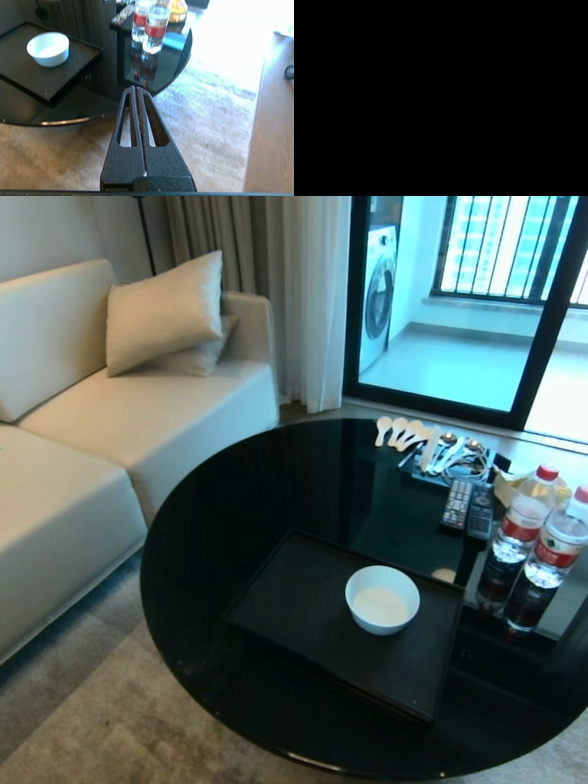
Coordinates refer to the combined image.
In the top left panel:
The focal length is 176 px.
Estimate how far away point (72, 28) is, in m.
0.667
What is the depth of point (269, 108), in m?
1.005
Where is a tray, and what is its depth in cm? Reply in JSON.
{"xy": [4, 57], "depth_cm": 54.2}
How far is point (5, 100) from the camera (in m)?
0.441
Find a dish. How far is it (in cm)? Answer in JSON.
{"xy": [48, 48], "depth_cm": 56.5}
